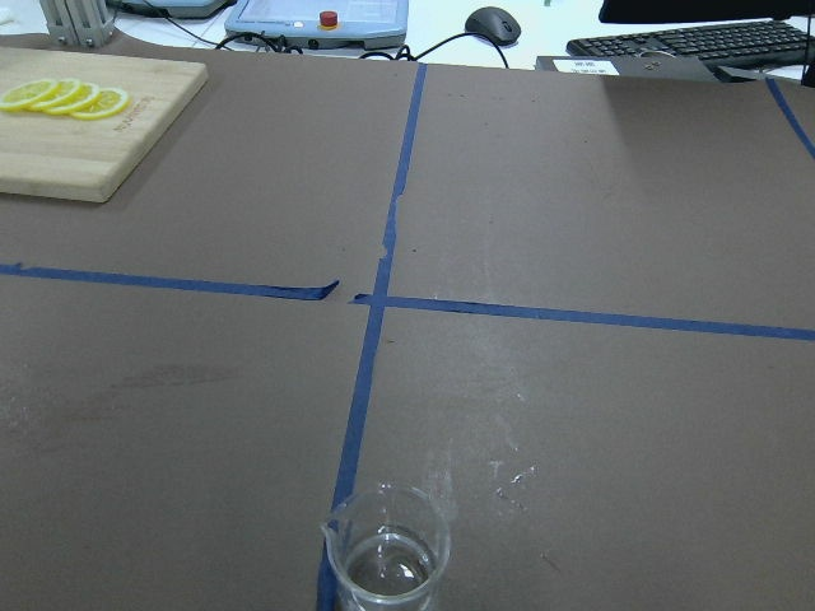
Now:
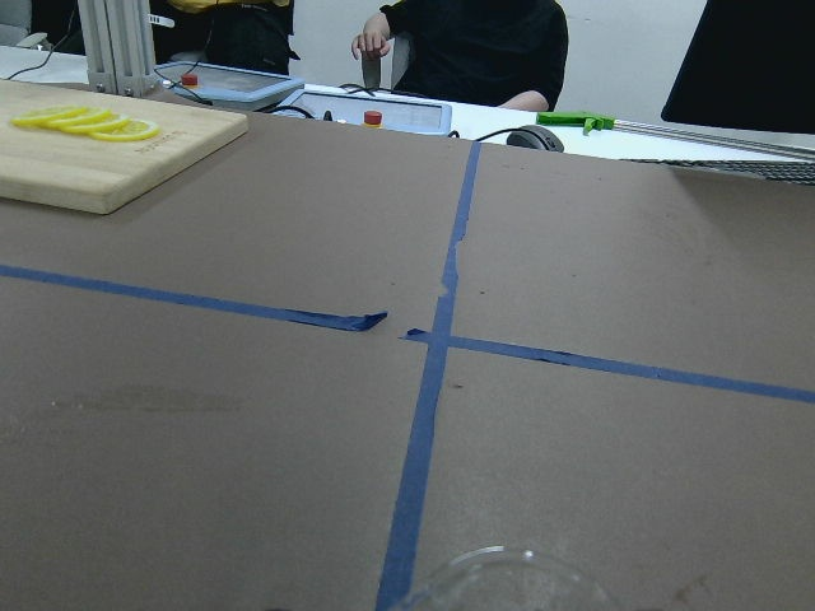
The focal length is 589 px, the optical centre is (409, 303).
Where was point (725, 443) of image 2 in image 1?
[576, 369]
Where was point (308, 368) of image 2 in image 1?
[282, 337]
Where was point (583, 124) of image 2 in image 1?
out of view
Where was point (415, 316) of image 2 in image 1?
[361, 280]
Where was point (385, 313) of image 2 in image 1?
[337, 282]
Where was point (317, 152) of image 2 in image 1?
[274, 98]
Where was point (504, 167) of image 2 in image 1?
[446, 96]
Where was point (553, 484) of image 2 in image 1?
[450, 412]
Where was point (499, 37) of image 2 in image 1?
out of view
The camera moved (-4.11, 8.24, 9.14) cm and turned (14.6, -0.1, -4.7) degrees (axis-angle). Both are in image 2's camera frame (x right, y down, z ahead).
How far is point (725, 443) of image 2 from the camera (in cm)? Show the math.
In image 1: (576, 369)
Lens distortion: small
Without the rotation = (576, 369) rotated by (-14.6, 0.1, 4.7) degrees = (576, 544)
Parallax in x = 576 - 725 = -149 px
Pixels from centre = 576 - 409 = 167 px
Depth = (focal length · move right - pixels from centre · move ahead) / parallax = (589 · (-4.11) - 167 · 9.14) / (-149) = (-2420.79 - 1526.38) / (-149) = -3947.17 / (-149) = 26.5 cm
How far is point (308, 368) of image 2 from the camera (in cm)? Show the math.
In image 1: (282, 337)
Lens distortion: small
Without the rotation = (282, 337) rotated by (-14.6, 0.1, 4.7) degrees = (268, 482)
Parallax in y = 482 - 368 = 114 px
Pixels from centre = 482 - 303 = 179 px
Depth = (focal length · move down - pixels from centre · move ahead) / parallax = (589 · 8.24 - 179 · 9.14) / 114 = (4853.36 - 1636.06) / 114 = 3217.3 / 114 = 28.2 cm
